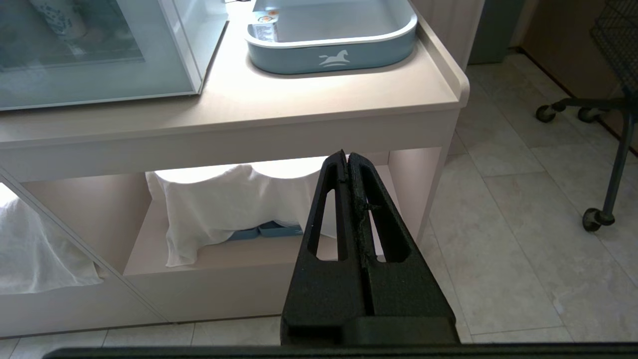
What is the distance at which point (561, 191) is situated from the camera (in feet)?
4.687

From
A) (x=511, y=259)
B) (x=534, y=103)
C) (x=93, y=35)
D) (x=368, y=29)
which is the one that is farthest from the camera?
(x=534, y=103)

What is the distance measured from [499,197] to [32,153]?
1.561m

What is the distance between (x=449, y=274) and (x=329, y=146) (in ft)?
2.989

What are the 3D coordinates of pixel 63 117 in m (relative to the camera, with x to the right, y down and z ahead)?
(-0.438, -0.108, 0.554)

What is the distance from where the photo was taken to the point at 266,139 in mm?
551

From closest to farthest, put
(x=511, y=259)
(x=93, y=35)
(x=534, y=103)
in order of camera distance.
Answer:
1. (x=93, y=35)
2. (x=511, y=259)
3. (x=534, y=103)

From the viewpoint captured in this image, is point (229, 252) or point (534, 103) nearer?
point (229, 252)

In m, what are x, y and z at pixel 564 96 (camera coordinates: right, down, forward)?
(1.413, -0.484, 1.836)

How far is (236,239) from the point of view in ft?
3.054

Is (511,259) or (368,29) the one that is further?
(511,259)

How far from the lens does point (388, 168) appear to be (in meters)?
1.088

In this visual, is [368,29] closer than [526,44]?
Yes

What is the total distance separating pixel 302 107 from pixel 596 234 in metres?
1.414

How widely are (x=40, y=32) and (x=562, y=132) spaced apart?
6.693ft

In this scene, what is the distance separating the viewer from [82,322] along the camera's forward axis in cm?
111.6

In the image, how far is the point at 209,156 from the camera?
22.57 inches

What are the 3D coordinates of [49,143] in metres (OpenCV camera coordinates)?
(-0.441, -0.061, 0.528)

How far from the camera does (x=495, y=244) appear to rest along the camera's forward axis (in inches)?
50.73

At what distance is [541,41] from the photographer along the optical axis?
2.017 meters

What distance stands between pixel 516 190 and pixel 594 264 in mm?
390

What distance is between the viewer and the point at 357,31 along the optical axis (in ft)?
2.311

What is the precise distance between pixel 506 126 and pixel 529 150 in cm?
18.2
